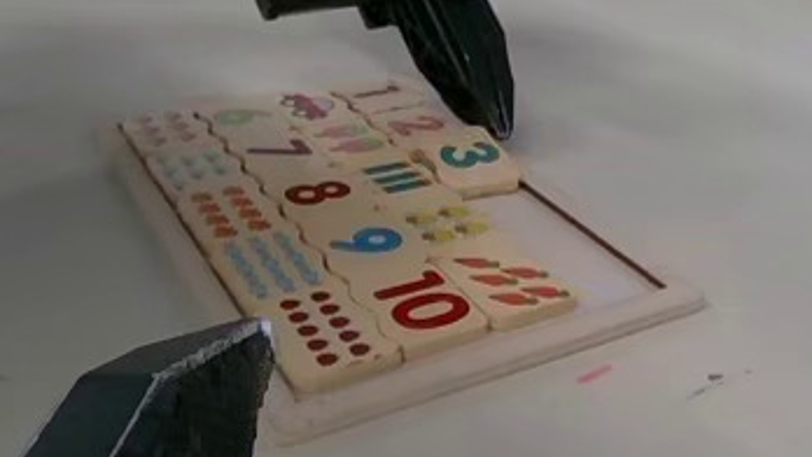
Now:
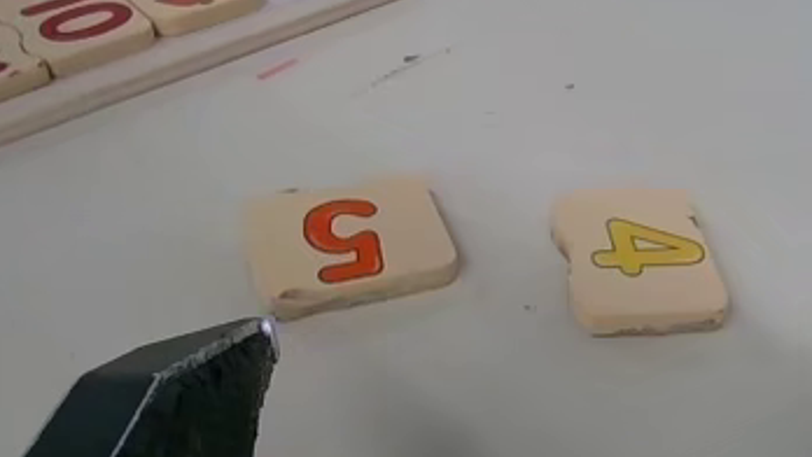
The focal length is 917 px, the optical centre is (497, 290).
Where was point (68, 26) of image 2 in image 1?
[417, 314]
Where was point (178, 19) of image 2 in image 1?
[509, 317]
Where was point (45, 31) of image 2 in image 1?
[397, 316]
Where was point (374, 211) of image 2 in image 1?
out of view
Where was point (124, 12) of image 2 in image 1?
[462, 305]
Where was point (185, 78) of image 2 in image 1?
[519, 376]
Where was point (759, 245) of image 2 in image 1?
out of view
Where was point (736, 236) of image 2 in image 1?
out of view
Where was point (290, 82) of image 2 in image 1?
[613, 392]
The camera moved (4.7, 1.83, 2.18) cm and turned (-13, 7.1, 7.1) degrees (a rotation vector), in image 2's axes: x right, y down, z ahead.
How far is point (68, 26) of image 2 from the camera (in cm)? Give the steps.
In image 1: (417, 314)
Lens distortion: small
Without the rotation = (417, 314) rotated by (13, -7.1, -7.1) degrees = (288, 120)
Parallax in x = 288 - 68 = 220 px
Pixels from centre = 288 - 497 = -209 px
Depth = (focal length * move right - pixels from centre * move ahead) / parallax = (917 * 4.7 - (-209) * 2.18) / 220 = (4309.9 - (-455.62)) / 220 = 4765.52 / 220 = 21.7 cm
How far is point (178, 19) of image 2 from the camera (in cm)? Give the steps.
In image 1: (509, 317)
Lens distortion: small
Without the rotation = (509, 317) rotated by (13, -7.1, -7.1) degrees = (384, 112)
Parallax in x = 384 - 178 = 206 px
Pixels from centre = 384 - 497 = -113 px
Depth = (focal length * move right - pixels from centre * move ahead) / parallax = (917 * 4.7 - (-113) * 2.18) / 206 = (4309.9 - (-246.34)) / 206 = 4556.24 / 206 = 22.1 cm
